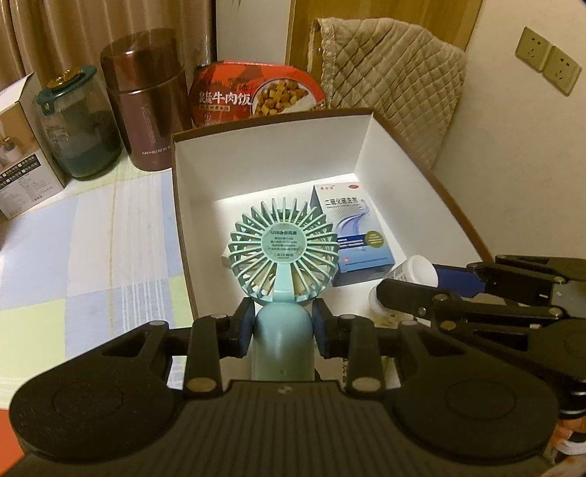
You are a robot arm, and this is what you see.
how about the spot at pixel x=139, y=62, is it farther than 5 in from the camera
Yes

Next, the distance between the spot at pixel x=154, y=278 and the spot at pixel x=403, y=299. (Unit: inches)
The distance is about 10.5 in.

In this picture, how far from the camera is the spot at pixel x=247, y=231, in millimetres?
It's roughly 153 mm from the lens.

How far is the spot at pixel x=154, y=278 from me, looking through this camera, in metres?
I'd estimate 0.293 m.

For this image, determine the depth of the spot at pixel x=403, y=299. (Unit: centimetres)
Approximately 14.0 cm.

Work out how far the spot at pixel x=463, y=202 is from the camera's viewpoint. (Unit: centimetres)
Maybe 73.6 cm.

